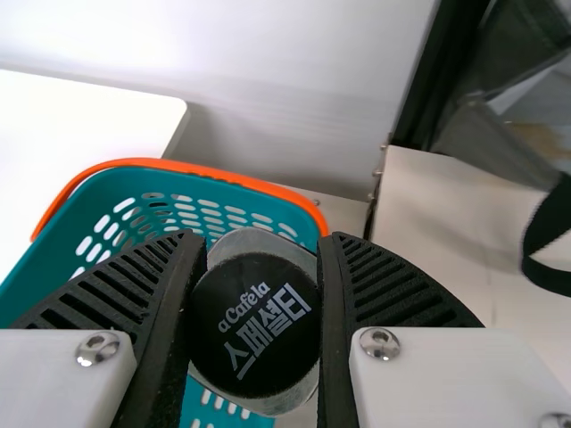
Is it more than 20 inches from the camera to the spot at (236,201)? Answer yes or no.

no

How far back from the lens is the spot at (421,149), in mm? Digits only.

443

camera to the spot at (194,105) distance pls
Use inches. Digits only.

28.7

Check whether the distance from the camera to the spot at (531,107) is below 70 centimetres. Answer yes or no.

yes

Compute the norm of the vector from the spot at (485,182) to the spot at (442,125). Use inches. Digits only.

4.1

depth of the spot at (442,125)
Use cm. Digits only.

36.9

